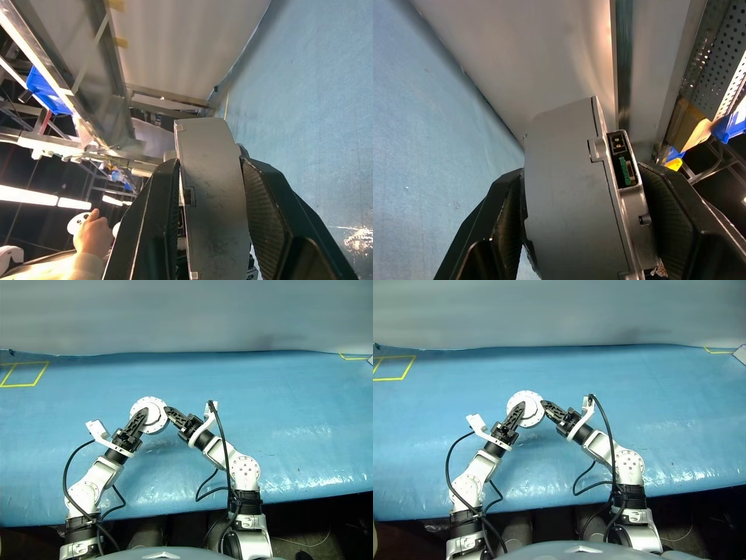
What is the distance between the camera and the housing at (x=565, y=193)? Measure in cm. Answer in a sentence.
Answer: The housing at (x=565, y=193) sits about 7.4 cm away.
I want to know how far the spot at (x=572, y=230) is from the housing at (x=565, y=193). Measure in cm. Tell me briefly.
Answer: Roughly 1.1 cm.
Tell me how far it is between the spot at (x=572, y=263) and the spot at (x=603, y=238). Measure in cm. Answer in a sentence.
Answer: It comes to 1.3 cm.
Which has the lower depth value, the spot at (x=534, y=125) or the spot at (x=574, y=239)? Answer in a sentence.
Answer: The spot at (x=574, y=239) is nearer the lens.
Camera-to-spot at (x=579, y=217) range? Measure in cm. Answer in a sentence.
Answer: It's 7.0 cm away.
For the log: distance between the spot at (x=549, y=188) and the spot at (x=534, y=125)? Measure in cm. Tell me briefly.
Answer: About 3.2 cm apart.
